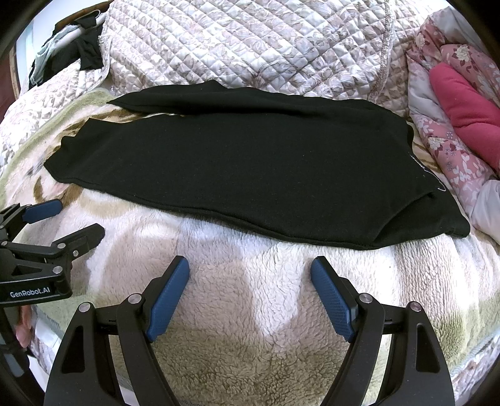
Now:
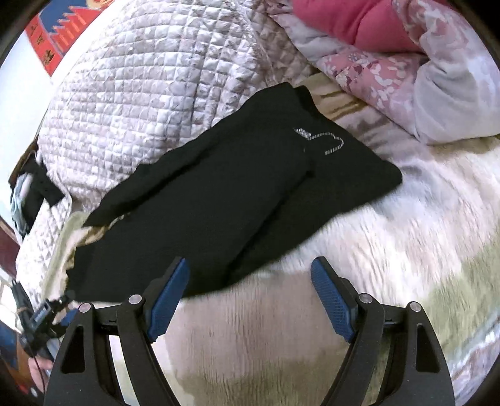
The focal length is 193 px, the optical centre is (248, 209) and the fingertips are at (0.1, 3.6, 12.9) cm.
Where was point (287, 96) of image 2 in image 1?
[403, 125]
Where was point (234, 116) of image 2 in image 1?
[356, 106]
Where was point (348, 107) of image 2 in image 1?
[431, 165]
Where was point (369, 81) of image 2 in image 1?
[457, 161]
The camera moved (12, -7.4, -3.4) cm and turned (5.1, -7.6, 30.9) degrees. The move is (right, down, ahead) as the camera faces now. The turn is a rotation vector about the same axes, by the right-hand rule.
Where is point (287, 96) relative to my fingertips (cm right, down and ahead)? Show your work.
Same point in image 1: (403, 125)
Lens distortion: too large to triangulate
Estimated depth ≈ 23.3 cm
Right of the camera ≈ 5.4 cm
Down from the camera ≈ -15.9 cm
From the fingertips = (right, down, depth) - fingertips = (5.4, -15.9, 23.3) - (0.1, 3.6, 12.9) = (5.3, -19.5, 10.4) cm
If I closed now, would that point be between the fingertips? no
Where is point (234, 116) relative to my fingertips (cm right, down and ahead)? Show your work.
Same point in image 1: (356, 106)
Lens distortion: too large to triangulate
Estimated depth ≈ 27.0 cm
Right of the camera ≈ -2.2 cm
Down from the camera ≈ -14.2 cm
From the fingertips = (right, down, depth) - fingertips = (-2.2, -14.2, 27.0) - (0.1, 3.6, 12.9) = (-2.3, -17.8, 14.1) cm
If I closed now, would that point be between the fingertips? no
